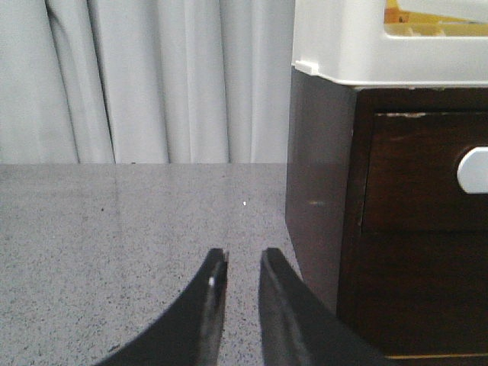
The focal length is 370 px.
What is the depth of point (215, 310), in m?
0.08
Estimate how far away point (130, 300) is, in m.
0.37
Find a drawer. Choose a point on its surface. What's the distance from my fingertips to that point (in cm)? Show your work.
Where the fingertips would meet: pixel (243, 274), depth ≈ 11.6 cm
Drawer: pixel (414, 192), depth ≈ 24.4 cm
Ahead = object depth - fingertip depth = 24.4 - 11.6 = 12.8 cm
Right of the fingertips ≈ 11.0 cm
Down from the fingertips ≈ -1.7 cm
Total distance = √(ahead² + right² + down²) = √(12.8² + 11.0² + (-1.7)²) = 17.0 cm
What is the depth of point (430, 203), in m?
0.25
